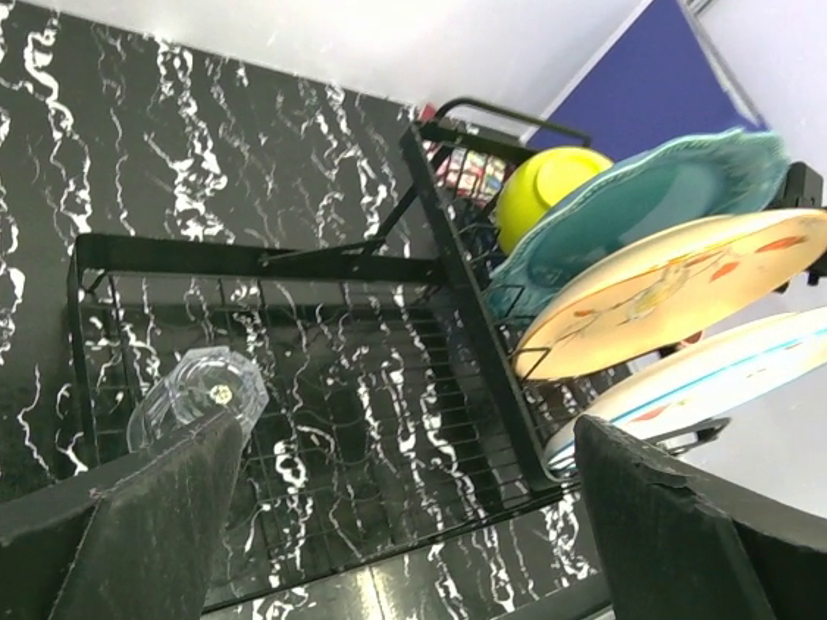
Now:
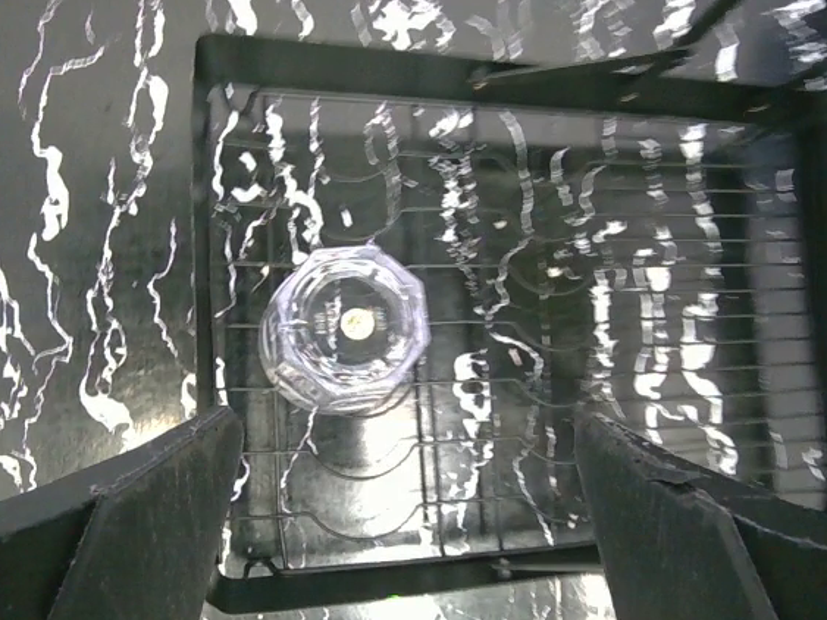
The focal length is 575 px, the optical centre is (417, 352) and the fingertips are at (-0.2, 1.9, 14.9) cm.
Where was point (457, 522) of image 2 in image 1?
[296, 565]
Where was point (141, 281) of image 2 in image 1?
[11, 414]
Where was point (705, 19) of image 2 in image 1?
[388, 222]
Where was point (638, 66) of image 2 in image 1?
[356, 249]
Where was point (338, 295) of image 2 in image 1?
[203, 379]
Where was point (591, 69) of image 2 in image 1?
[330, 252]
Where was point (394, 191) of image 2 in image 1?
[210, 337]
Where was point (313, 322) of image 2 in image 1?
[192, 394]
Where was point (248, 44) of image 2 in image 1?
[104, 239]
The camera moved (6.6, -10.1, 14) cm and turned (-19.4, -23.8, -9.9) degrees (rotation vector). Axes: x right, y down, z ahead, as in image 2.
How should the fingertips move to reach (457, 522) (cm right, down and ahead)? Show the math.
Match in image 1: (296, 565)
Lens distortion: small
With the camera's turn undone = (296, 565) rotated by (19.4, 23.8, 9.9) degrees = (523, 357)
Disparity in y = 357 - 522 = -165 px
Pixels from centre = 357 - 352 = 5 px
Depth = (focal length * move down - pixels from centre * move ahead) / disparity = (575 * (-10.1) - 5 * 14) / (-165) = (-5807.5 - 70) / (-165) = -5877.5 / (-165) = 35.6 cm
Right of the camera = (x - centre x) * depth / focal length = (457 - 417) * 35.6 / 575 = 2.5 cm
Down from the camera = (y - centre y) * depth / focal length = (522 - 352) * 35.6 / 575 = 10.5 cm
Offset = (right, down, depth) - fingertips = (2.5, 10.5, 35.6) - (-0.2, 1.9, 14.9) = (2.7, 8.6, 20.7) cm
If I closed now, would that point be between the fingertips? no
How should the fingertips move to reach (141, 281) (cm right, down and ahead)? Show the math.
Match in image 1: (11, 414)
Lens distortion: small
With the camera's turn undone = (11, 414) rotated by (19.4, 23.8, 9.9) degrees = (305, 178)
Disparity in x = 305 - 141 = 164 px
Pixels from centre = 305 - 417 = -112 px
Depth = (focal length * move right - pixels from centre * move ahead) / disparity = (575 * 6.6 - (-112) * 14) / 164 = (3795 - (-1568)) / 164 = 5363 / 164 = 32.7 cm
Right of the camera ≈ -15.9 cm
Down from the camera ≈ -4.1 cm
Offset = (right, down, depth) - fingertips = (-15.9, -4.1, 32.7) - (-0.2, 1.9, 14.9) = (-15.7, -6.0, 17.8) cm
If I closed now, would that point be between the fingertips? no
